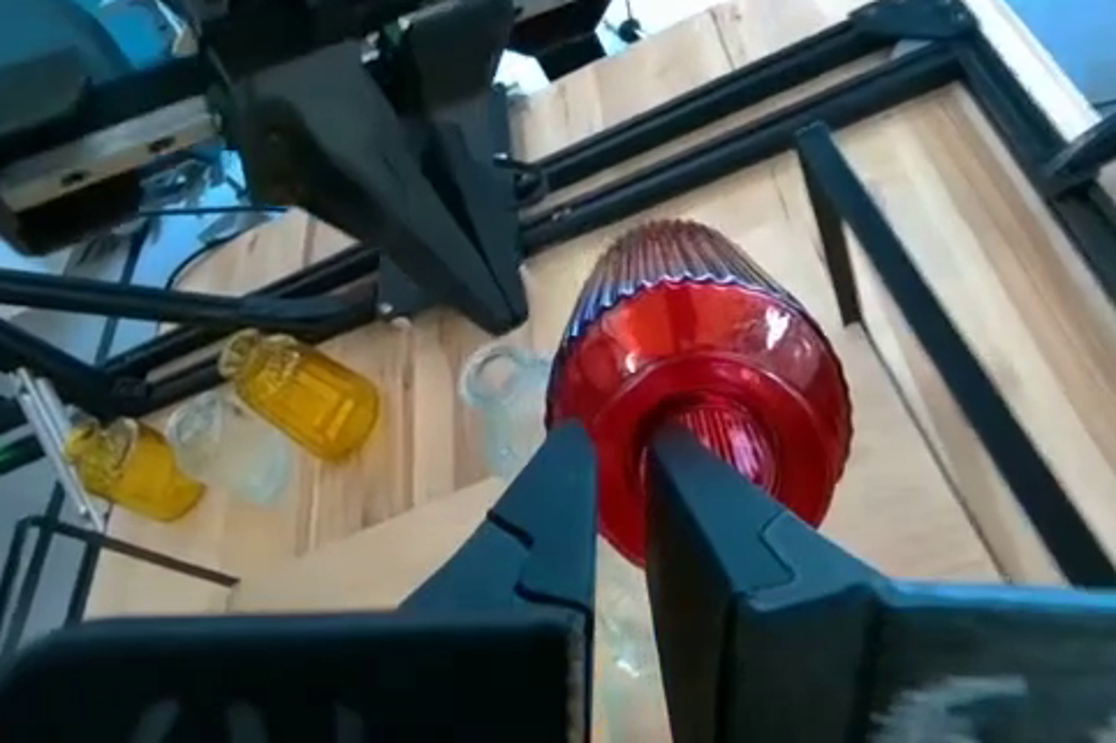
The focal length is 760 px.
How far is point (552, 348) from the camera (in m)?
0.510
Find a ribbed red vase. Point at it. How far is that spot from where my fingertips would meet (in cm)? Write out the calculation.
Where the fingertips would meet: at (615, 455), depth ≈ 10.9 cm
Ribbed red vase: at (695, 348), depth ≈ 11.0 cm
Forward = object depth − fingertip depth = 11.0 − 10.9 = 0.1 cm
Right of the fingertips ≈ 1.2 cm
Down from the fingertips ≈ -1.5 cm
Distance = √(forward² + right² + down²) = √(0.1² + 1.2² + (-1.5)²) = 1.9 cm
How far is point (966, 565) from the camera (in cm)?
29.4
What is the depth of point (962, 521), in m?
0.303
